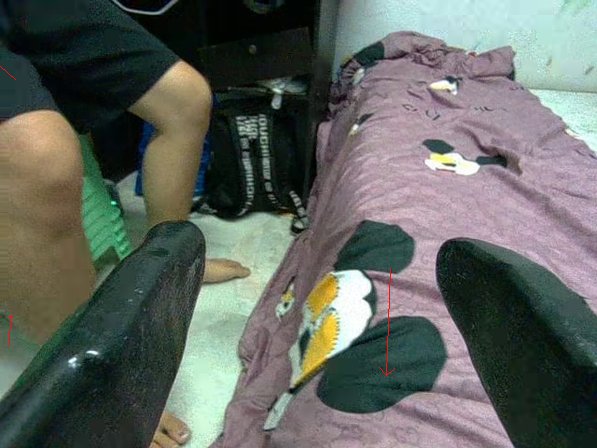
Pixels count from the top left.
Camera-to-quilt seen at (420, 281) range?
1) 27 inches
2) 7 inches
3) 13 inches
3)
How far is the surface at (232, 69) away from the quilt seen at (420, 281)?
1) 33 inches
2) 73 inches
1)
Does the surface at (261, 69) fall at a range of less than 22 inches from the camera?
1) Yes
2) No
2)
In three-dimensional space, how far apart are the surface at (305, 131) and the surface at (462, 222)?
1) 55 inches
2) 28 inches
2)
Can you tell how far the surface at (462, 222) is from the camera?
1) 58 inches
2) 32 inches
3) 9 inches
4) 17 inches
4)
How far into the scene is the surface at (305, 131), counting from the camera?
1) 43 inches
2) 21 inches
1)
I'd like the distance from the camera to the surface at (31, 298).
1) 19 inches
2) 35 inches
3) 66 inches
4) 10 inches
1)
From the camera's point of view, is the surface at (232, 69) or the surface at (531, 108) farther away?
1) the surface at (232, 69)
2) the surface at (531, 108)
1)
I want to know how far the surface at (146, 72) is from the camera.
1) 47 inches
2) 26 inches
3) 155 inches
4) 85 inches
2)
